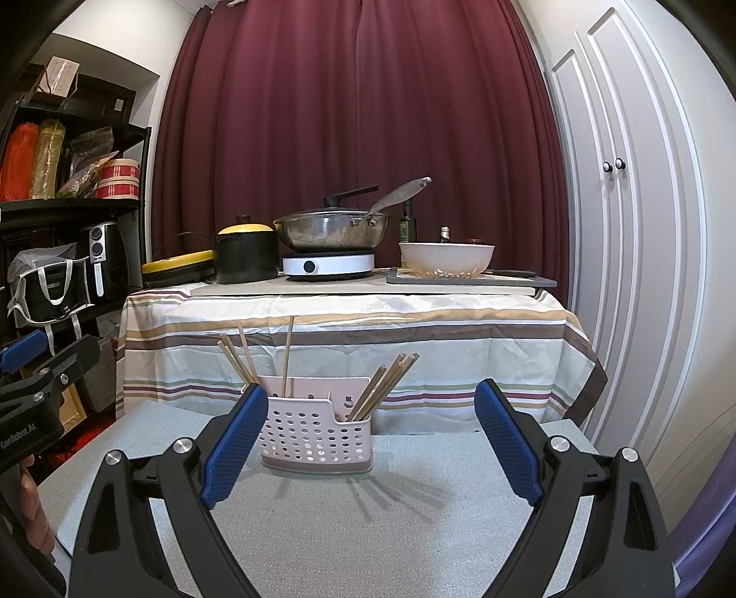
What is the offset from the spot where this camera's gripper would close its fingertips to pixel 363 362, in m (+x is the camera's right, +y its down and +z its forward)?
(-0.016, 0.069, 0.436)

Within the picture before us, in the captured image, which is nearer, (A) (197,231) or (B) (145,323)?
(B) (145,323)

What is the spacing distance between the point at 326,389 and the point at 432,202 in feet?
2.750

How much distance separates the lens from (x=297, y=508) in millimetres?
319

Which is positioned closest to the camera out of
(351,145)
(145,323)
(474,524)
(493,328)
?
(474,524)

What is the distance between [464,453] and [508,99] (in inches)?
45.62

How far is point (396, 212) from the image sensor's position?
3.277 ft

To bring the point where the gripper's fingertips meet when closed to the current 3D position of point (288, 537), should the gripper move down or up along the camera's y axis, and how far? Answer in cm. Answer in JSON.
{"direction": "down", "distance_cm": 25.7}

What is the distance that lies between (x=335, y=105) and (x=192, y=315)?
0.966 m

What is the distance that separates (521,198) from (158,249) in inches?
60.20

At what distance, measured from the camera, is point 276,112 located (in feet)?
3.123

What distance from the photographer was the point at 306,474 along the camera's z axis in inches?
15.36

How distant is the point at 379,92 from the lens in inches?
34.47

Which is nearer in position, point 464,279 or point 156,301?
point 464,279

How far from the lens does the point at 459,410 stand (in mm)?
563

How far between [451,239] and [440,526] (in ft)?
3.096

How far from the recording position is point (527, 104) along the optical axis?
27.42 inches

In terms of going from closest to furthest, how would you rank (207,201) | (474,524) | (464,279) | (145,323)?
(474,524), (464,279), (145,323), (207,201)

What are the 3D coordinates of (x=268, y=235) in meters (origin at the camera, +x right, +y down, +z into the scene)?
(-0.303, -0.222, 0.776)

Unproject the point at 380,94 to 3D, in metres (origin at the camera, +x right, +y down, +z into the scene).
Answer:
(0.040, -0.856, 0.878)

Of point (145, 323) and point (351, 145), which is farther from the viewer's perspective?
point (351, 145)

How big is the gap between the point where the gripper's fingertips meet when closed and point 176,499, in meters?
0.098

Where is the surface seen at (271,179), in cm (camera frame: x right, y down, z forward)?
(-41.7, -54.8, 104.0)

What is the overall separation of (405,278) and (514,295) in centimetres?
24.7

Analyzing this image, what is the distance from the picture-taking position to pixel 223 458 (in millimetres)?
70

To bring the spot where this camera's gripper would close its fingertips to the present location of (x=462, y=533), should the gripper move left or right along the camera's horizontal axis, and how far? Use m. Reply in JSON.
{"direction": "right", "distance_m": 0.117}

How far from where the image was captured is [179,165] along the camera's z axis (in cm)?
96.4
